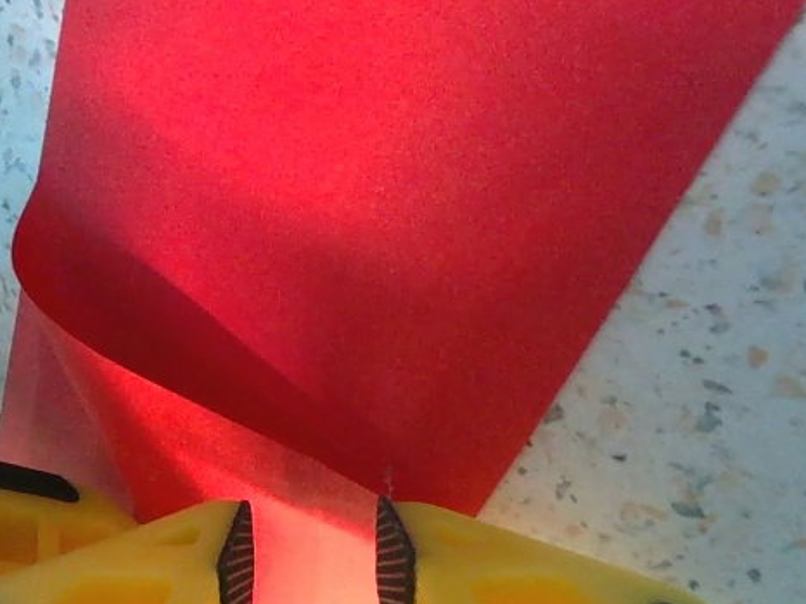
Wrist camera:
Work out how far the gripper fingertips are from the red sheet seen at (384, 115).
about 5.7 centimetres
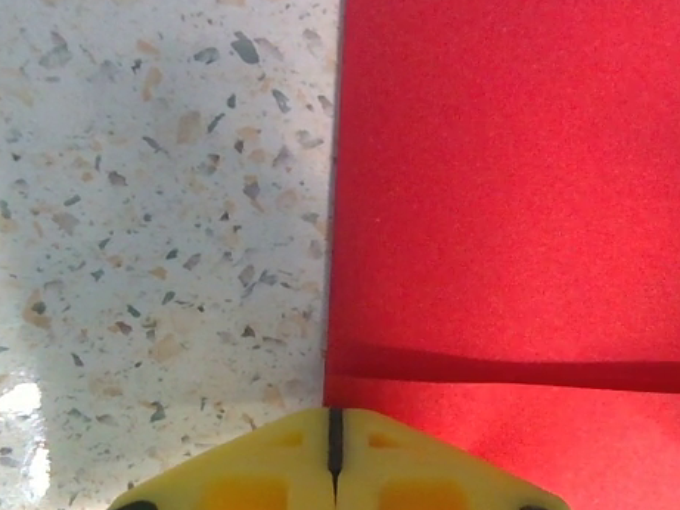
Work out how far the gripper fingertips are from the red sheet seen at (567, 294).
about 5.2 centimetres
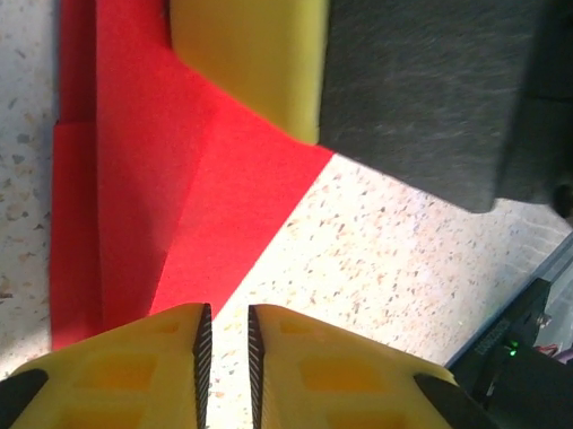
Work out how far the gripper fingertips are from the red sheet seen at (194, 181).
about 3.6 centimetres
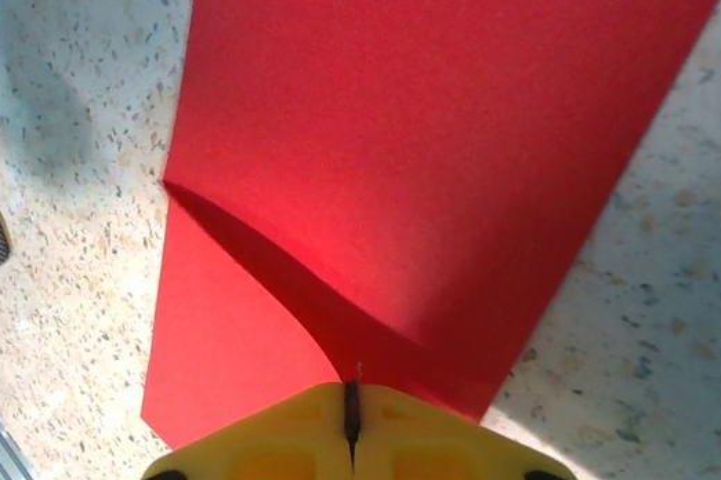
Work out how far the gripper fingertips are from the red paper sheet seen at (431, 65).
about 6.0 centimetres
